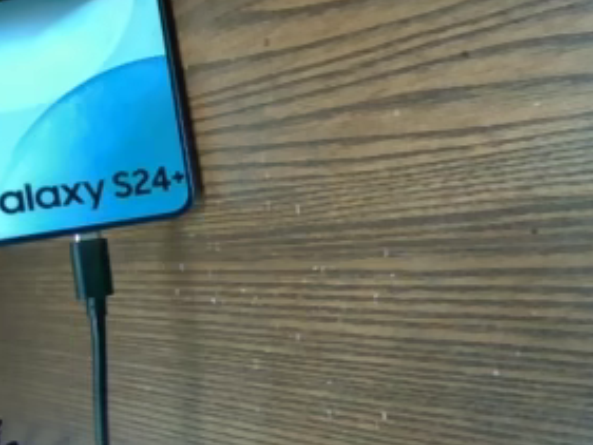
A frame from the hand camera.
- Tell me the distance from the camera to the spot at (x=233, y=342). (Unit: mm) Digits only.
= 252
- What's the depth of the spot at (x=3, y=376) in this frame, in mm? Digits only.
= 380
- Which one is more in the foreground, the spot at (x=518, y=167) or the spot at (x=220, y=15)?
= spot at (x=518, y=167)
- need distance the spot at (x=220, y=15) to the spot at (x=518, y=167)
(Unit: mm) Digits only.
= 118
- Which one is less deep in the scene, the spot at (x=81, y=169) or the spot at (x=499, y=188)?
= spot at (x=499, y=188)
